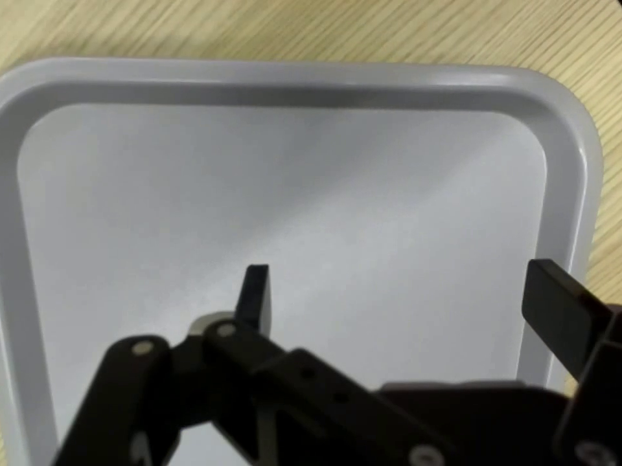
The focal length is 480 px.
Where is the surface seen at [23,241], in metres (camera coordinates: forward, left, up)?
(0.241, 0.146, -0.004)

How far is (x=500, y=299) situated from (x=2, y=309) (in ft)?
0.871

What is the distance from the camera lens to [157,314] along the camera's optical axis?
0.851 feet

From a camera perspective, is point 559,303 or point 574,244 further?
point 574,244

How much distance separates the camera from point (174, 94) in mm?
224

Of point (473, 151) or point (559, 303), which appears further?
point (473, 151)

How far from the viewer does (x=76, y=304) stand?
25.4cm

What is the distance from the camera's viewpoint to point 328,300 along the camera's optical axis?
26.4cm

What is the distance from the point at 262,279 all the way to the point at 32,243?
163 mm

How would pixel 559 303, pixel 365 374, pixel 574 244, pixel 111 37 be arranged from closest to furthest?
1. pixel 559 303
2. pixel 111 37
3. pixel 574 244
4. pixel 365 374

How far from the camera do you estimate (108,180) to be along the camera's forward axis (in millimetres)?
238

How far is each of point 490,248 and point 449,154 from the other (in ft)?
0.192

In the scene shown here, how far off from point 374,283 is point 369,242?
2.4 cm

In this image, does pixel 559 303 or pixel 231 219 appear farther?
pixel 231 219

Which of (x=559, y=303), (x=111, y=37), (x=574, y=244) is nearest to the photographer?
(x=559, y=303)

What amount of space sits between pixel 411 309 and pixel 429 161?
0.084 meters

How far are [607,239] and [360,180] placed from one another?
14.6 centimetres

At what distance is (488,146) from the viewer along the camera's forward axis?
0.807 ft

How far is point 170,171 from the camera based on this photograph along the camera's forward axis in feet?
0.782

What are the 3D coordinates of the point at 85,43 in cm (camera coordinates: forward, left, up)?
(22.0, 10.4, 8.8)

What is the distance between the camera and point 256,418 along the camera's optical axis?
10.0 centimetres

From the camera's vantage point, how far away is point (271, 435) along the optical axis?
0.327 feet

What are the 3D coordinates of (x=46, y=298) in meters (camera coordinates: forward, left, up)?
(0.252, 0.141, -0.035)
